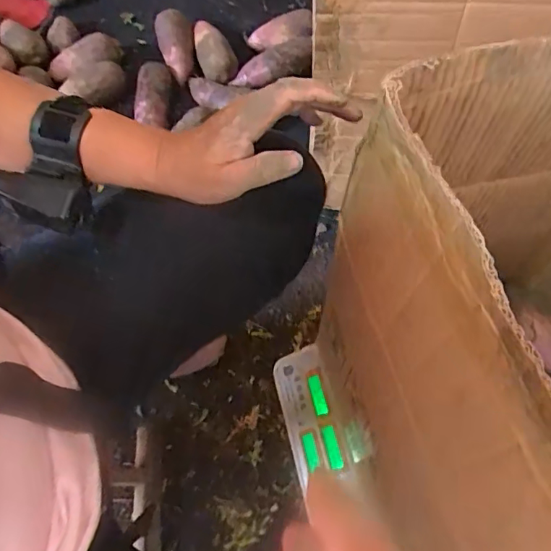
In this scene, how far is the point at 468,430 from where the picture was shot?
0.959 feet

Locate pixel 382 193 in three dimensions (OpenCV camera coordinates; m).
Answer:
(0.075, -0.057, 0.347)

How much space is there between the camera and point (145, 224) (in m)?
0.408

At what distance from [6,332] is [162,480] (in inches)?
16.42

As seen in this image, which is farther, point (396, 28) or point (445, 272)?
point (396, 28)

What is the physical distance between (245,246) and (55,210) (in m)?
0.145

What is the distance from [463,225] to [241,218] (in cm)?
21.4

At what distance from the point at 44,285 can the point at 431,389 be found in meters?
0.320

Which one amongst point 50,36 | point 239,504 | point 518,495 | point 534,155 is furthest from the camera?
point 50,36

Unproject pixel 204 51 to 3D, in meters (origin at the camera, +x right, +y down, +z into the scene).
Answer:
(-0.136, -0.431, 0.966)

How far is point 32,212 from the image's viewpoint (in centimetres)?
36.6

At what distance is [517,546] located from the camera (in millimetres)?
267

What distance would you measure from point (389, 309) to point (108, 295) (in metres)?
0.233

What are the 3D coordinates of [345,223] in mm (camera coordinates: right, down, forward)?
(60, -45, 431)

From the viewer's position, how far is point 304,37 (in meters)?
0.967

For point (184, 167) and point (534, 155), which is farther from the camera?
point (534, 155)

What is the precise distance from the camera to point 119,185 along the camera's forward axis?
380 millimetres

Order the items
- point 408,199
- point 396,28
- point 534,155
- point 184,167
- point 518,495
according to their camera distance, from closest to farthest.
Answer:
point 518,495
point 408,199
point 184,167
point 534,155
point 396,28

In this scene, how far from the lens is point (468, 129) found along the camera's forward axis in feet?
1.221

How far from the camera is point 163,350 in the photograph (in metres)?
0.464

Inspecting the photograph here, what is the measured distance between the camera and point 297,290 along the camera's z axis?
2.764 ft

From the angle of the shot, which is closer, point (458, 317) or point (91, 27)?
point (458, 317)

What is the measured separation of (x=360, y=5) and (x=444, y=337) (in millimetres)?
383
